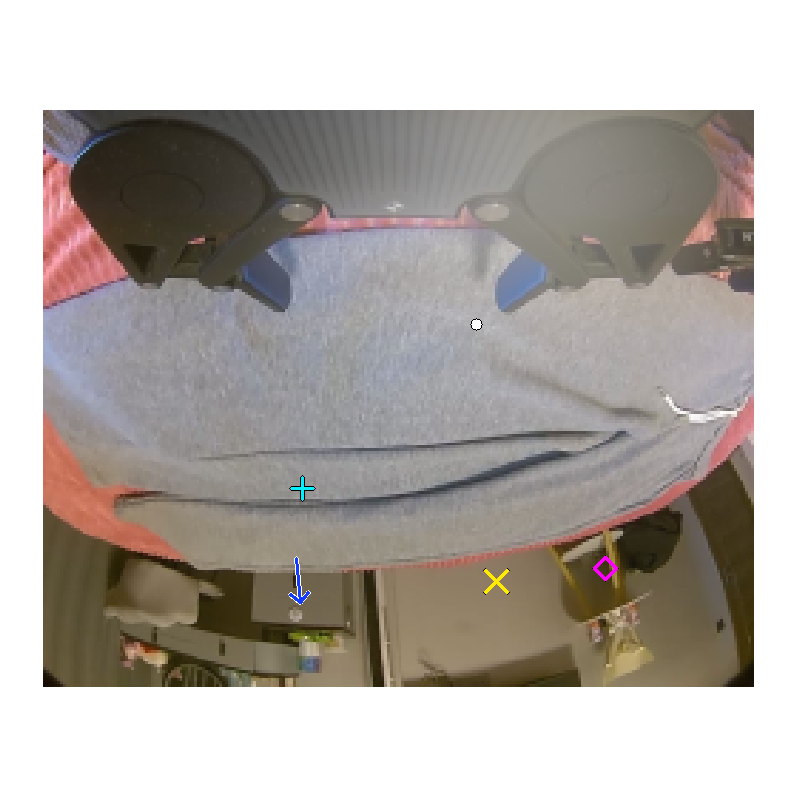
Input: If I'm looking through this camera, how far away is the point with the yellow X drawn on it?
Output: Around 1753 mm.
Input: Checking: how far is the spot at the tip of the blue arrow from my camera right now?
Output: Around 1265 mm.
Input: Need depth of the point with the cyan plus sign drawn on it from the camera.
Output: Around 320 mm.
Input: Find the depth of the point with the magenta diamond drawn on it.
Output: Around 1650 mm.
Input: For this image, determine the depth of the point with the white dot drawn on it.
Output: Around 213 mm.
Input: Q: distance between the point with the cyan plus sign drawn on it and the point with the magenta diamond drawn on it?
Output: Around 2352 mm.
